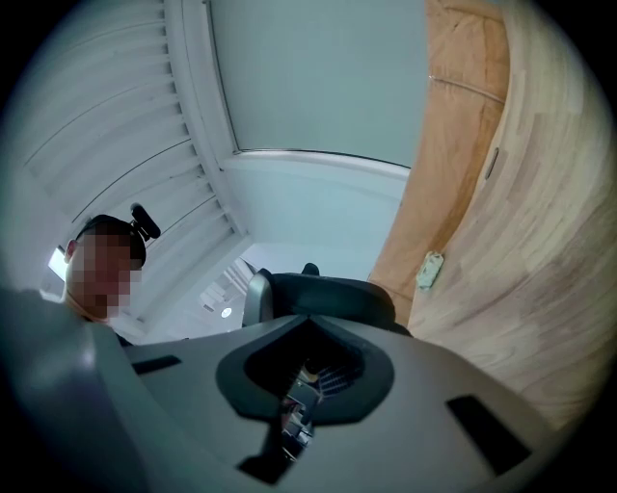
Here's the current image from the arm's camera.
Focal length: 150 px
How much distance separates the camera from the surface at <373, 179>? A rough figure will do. 0.63 m.
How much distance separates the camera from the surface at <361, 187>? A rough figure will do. 0.70 m.
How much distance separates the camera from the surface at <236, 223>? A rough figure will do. 1.83 m.
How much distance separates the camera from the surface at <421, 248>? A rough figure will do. 0.65 m.
